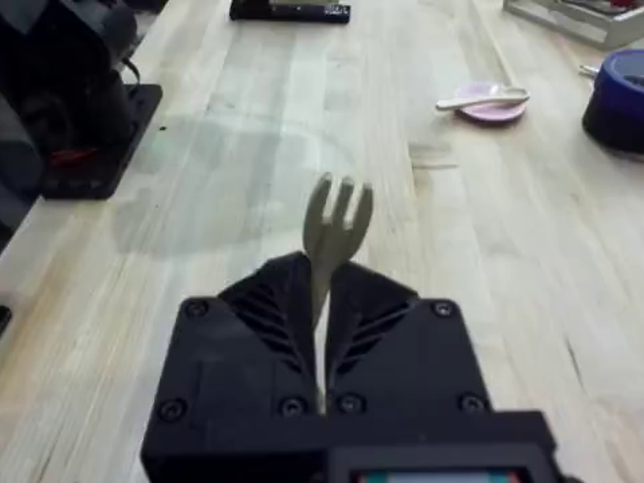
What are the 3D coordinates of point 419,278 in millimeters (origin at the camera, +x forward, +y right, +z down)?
(390, 77, 29)

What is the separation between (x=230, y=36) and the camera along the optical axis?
70.4cm

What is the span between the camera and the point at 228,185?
473 millimetres

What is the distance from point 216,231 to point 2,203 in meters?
1.448

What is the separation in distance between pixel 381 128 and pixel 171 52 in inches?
13.09

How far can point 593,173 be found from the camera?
0.478 m

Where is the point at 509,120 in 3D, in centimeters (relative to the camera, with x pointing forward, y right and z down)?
(54.3, 20.6, -13.4)

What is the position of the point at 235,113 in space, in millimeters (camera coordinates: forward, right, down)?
(561, -100, -148)

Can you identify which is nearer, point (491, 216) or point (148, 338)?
point (148, 338)

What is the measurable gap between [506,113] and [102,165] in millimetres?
424

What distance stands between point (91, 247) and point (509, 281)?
346mm

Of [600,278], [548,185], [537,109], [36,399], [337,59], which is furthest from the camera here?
[337,59]

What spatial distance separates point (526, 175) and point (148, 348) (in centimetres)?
37.4

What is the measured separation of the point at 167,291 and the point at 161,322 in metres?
0.028

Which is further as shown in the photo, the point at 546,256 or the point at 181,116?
the point at 181,116

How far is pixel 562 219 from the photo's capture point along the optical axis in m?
0.434

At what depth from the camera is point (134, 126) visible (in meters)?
0.525

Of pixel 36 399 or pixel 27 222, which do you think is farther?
pixel 27 222

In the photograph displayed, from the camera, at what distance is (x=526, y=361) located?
0.337 meters

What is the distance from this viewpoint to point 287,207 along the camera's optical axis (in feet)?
1.478

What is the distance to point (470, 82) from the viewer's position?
602 millimetres

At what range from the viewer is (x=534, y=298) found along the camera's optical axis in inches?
14.74

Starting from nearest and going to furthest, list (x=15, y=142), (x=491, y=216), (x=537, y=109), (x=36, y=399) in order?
1. (x=36, y=399)
2. (x=491, y=216)
3. (x=537, y=109)
4. (x=15, y=142)
